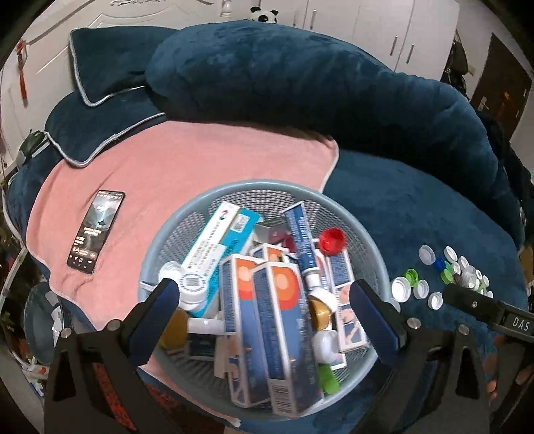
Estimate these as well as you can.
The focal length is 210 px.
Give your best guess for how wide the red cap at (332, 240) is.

0.031 metres

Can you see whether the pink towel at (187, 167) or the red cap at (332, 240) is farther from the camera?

the pink towel

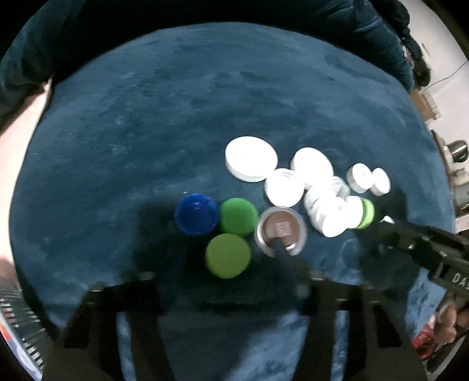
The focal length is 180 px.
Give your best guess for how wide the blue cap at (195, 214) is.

0.031 metres

